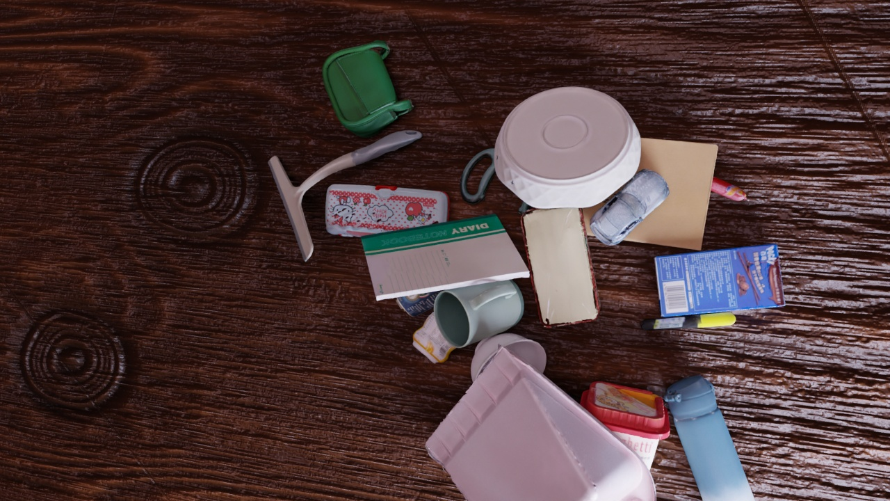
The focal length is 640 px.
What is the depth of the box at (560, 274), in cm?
89.6
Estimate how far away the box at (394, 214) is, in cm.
99.5
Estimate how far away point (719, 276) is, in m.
0.861
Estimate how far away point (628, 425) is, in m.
0.806
